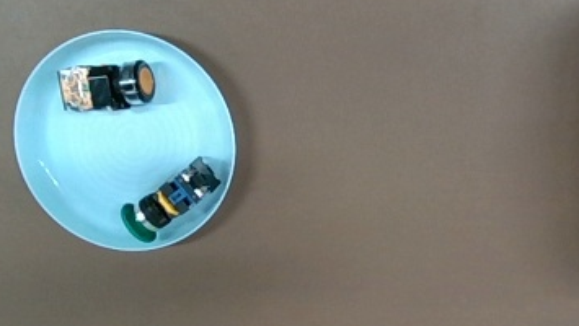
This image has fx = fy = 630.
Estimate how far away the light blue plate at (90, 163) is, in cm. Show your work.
Real span ≈ 18.4 cm
Opposite edges: (43, 59), (206, 221)
Apparent span = √((206 − 43)² + (221 − 59)²) = 230 px
Distance = focal length × real span ÷ apparent span = 630 × 18.4 ÷ 230 = 50.4 cm
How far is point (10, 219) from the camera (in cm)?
55.2
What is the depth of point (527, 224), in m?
0.540
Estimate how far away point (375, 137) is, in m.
0.528
